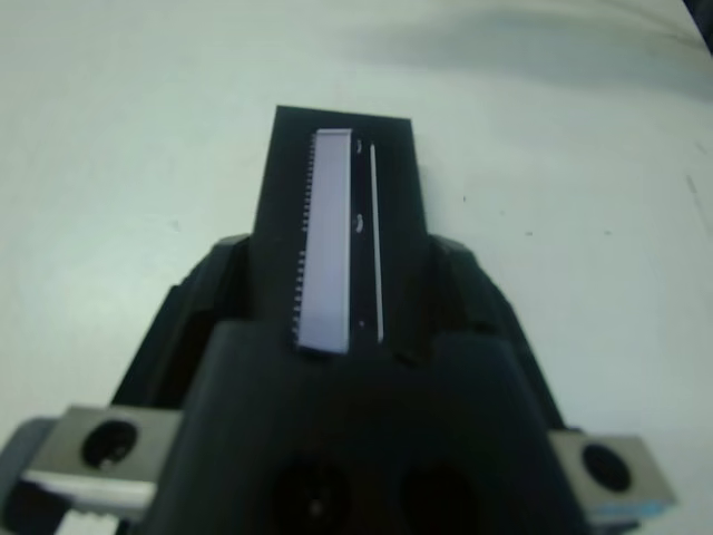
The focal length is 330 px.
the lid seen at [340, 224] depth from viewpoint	9.8 cm.
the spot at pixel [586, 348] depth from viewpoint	12.2 cm.
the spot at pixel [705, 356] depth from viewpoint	12.3 cm.
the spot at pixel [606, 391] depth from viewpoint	11.8 cm.
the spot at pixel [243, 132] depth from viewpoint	14.4 cm.
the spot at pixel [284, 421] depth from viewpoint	4.5 cm.
